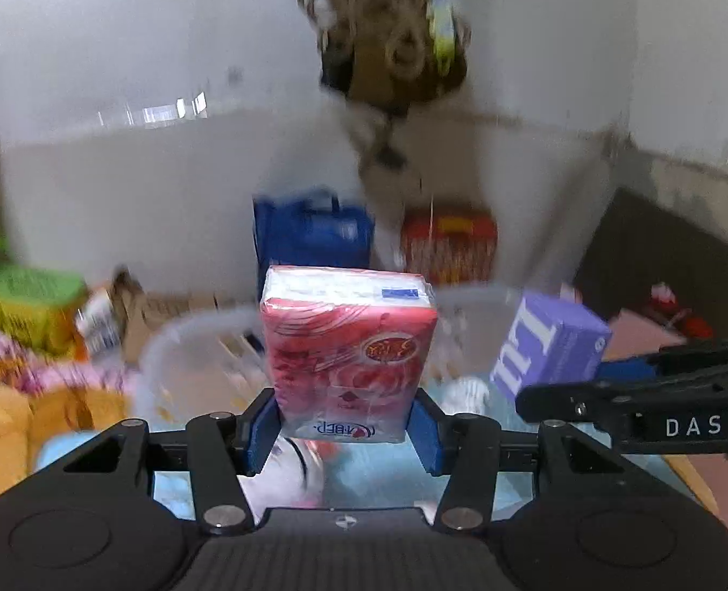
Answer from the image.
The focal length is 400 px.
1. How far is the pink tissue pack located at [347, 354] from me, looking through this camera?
It's roughly 4.8 inches from the lens.
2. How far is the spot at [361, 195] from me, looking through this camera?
It's roughly 37.3 inches from the lens.
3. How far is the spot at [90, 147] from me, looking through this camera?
It's roughly 27.6 inches from the lens.
